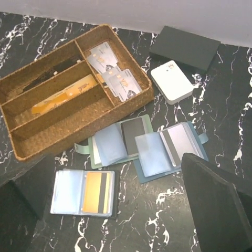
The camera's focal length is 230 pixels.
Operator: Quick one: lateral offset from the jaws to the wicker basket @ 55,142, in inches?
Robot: Left: 5.5 inches
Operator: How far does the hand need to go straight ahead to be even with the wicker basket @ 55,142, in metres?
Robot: 0.220 metres
